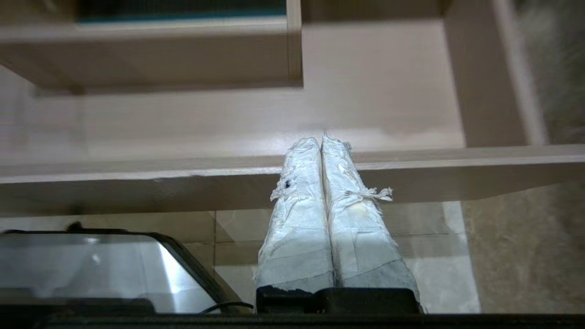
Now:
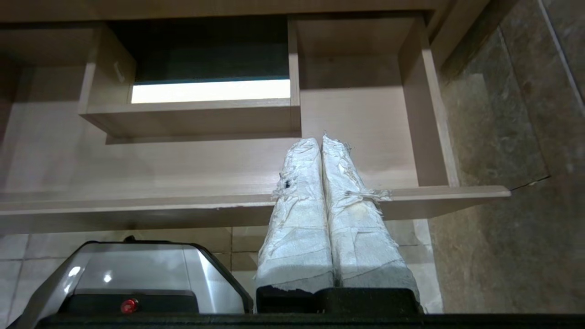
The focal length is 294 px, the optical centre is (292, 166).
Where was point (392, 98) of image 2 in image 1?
[428, 35]
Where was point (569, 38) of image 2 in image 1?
out of view
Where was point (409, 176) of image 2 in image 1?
[452, 139]
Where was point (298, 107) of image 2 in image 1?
[298, 36]
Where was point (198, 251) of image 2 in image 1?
[159, 245]
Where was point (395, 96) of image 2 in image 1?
[432, 33]
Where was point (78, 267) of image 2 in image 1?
out of view
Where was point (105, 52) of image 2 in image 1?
out of view
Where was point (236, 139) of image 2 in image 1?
[213, 90]
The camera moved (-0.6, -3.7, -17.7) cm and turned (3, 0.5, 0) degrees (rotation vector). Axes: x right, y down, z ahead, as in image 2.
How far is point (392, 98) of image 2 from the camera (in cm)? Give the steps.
Match in image 1: (428, 35)
Lens distortion: small
With the camera's turn undone = (428, 35) rotated by (-3, -0.5, 0) degrees = (422, 54)
Shift in y = 54 − 98 = -44 px
Pixels from centre = 54 − 166 = -112 px
Depth = (focal length × move down − pixels from centre × move ahead) ÷ shift = (294 × (-3.7) − (-112) × (-17.7)) ÷ (-44) = (-1087.8 − 1982.4) ÷ (-44) = -3070.2 ÷ (-44) = 69.8 cm
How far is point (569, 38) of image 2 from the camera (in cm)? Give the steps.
Match in image 1: out of view, so can't triangulate
Depth ≈ 40.6 cm
